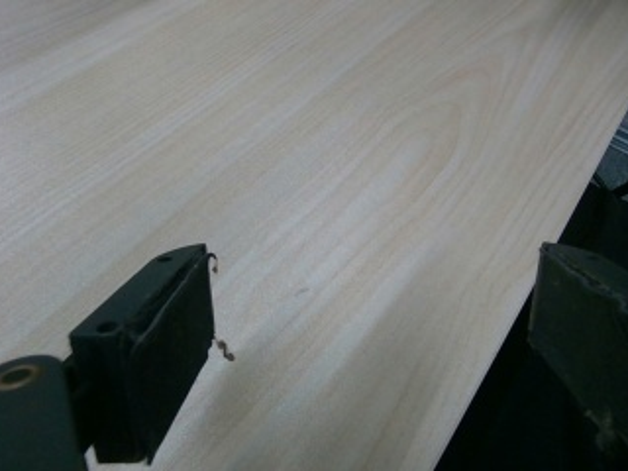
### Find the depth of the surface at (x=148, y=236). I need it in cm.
14.0 centimeters

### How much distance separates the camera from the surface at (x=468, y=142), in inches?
6.7 inches

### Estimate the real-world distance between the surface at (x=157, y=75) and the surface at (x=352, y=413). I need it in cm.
15.1 centimeters

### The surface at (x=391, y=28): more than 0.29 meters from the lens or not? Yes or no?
no

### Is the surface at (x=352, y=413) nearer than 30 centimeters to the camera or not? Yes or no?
yes

